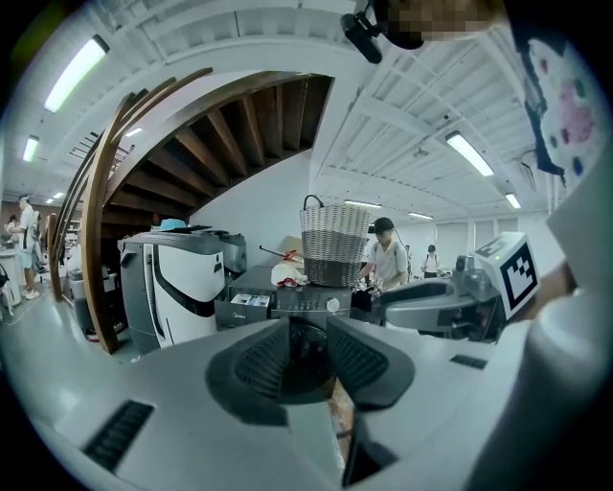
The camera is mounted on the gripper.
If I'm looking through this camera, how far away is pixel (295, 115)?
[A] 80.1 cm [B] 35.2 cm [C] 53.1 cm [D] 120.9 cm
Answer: D
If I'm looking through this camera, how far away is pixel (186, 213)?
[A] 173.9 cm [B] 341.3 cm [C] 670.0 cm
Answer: A
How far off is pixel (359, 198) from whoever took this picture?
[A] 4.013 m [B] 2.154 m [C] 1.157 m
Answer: A
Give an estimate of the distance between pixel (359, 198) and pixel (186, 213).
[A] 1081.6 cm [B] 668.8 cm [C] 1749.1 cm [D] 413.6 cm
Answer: D
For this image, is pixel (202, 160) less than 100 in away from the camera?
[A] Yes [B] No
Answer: A
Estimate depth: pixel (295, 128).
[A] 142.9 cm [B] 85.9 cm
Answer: A
